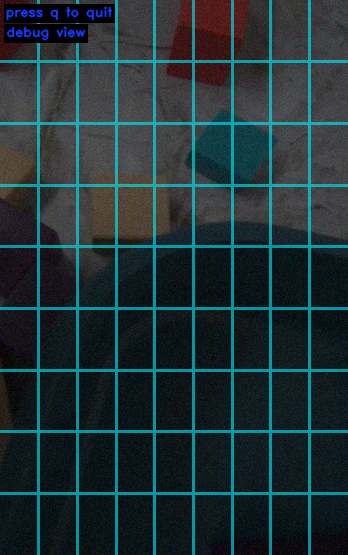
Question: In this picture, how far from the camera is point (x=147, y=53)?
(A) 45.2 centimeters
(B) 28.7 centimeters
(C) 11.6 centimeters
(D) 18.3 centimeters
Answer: D

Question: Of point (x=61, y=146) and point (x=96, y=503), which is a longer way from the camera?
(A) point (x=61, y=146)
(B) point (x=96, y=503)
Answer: A

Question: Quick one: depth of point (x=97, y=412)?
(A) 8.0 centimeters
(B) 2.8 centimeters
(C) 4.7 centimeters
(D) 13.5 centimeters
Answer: D

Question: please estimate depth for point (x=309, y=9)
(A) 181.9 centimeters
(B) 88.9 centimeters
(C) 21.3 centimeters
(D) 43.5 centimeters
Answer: C

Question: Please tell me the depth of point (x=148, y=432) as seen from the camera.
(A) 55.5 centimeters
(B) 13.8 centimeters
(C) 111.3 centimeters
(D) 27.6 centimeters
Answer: B

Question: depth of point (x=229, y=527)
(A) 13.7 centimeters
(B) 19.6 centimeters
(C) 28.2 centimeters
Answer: A

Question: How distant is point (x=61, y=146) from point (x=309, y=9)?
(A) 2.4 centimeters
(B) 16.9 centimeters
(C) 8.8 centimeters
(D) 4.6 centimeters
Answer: B

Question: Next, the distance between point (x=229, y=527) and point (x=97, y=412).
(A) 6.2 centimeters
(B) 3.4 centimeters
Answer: A

